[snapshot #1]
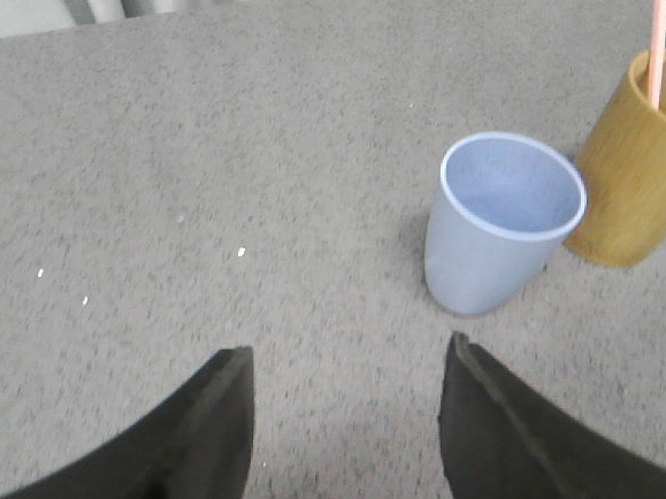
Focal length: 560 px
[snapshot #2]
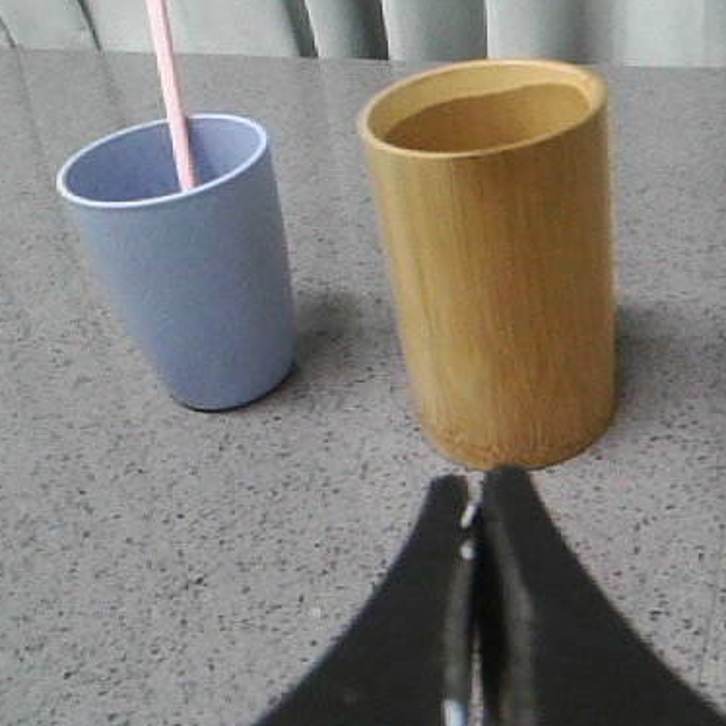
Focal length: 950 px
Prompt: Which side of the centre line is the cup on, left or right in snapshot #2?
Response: Left

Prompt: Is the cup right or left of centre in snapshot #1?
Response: Right

